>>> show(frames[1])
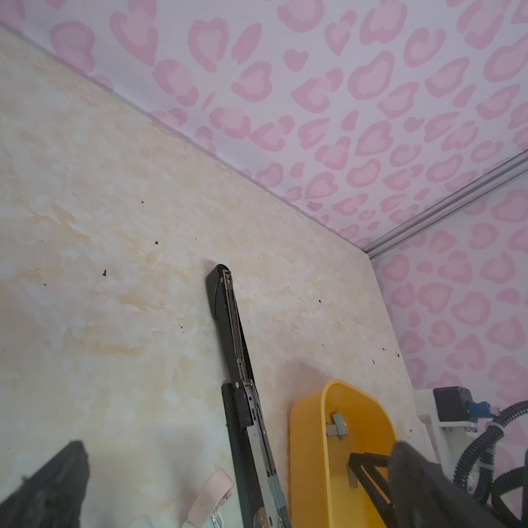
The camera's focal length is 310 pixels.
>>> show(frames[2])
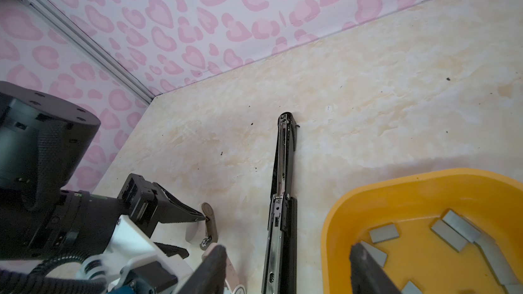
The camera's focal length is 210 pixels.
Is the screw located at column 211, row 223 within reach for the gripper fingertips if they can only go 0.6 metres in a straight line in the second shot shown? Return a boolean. True
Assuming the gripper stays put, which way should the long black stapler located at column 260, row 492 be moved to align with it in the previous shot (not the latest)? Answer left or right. Left.
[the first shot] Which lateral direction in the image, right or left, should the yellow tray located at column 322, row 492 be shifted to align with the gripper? Left.
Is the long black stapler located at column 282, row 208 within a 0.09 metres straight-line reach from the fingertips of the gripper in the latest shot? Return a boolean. False
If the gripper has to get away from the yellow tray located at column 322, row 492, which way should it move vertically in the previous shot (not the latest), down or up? Up.
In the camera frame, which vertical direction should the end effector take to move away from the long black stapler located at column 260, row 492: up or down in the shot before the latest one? Up.
